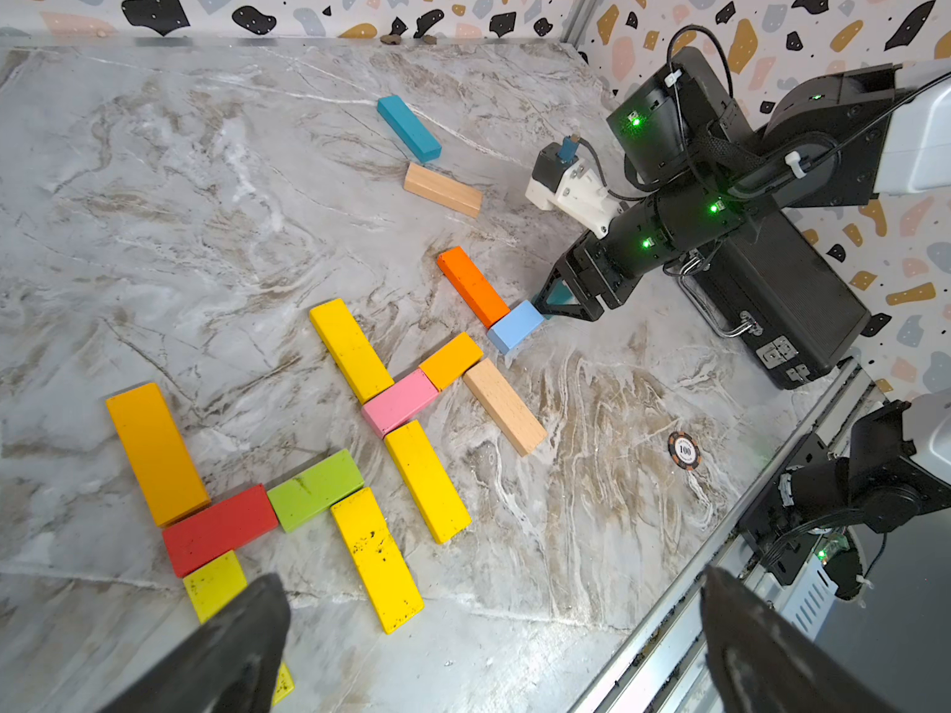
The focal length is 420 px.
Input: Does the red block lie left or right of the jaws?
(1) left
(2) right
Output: (1) left
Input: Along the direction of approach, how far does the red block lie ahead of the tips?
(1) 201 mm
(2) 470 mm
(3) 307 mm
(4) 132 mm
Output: (4) 132 mm
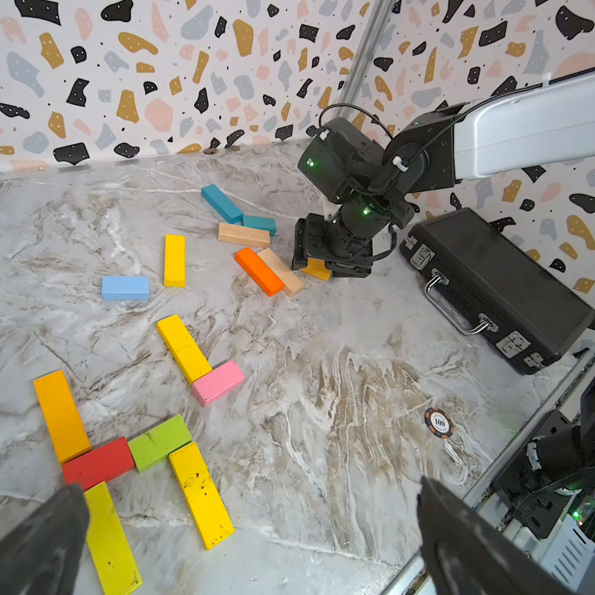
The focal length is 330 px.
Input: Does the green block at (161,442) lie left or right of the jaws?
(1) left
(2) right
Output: (1) left
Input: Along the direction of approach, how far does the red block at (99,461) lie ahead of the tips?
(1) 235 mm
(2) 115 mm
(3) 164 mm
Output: (3) 164 mm
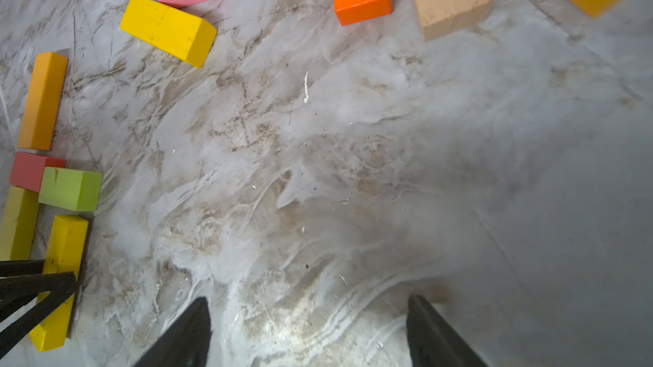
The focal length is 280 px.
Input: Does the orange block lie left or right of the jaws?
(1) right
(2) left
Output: (2) left
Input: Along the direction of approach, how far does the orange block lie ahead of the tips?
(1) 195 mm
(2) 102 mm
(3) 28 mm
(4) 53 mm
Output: (1) 195 mm
